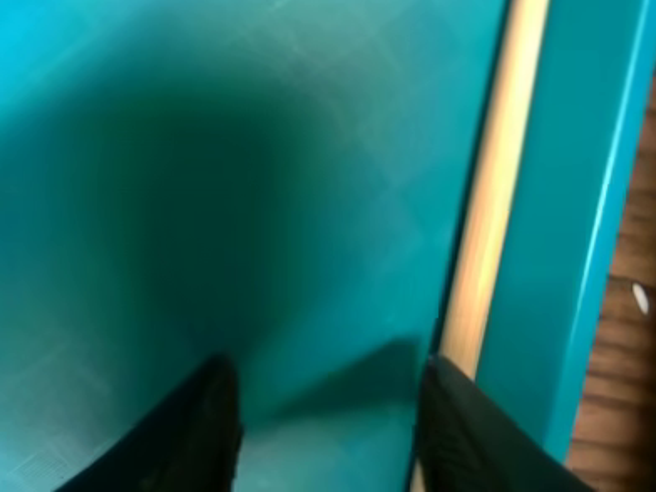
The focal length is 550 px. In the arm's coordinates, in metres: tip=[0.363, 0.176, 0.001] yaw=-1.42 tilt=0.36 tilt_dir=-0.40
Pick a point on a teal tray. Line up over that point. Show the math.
Teal tray: pixel (181, 66)
Spot straight below the gripper: (317, 367)
Error right in the image ≈ -0.023 m
Error up in the image ≈ 0.056 m
Image right, in the arm's axes = (cos(yaw), sin(yaw)) = (cos(-1.42), sin(-1.42)) = (0.150, -0.989)
Image up, in the arm's axes = (-sin(yaw), cos(yaw)) = (0.989, 0.150)
Move = error right × image right + error up × image up = -0.023 × (0.150, -0.989) + 0.056 × (0.989, 0.150) = (0.052, 0.031) m
New position = tip + move = (0.363, 0.176) + (0.052, 0.031) = (0.415, 0.207) m
Distance to move = √(0.052² + 0.031²) = 0.061 m
Lined up to begin with (within 0.02 m)? 0.061 ≥ 0.02, so no
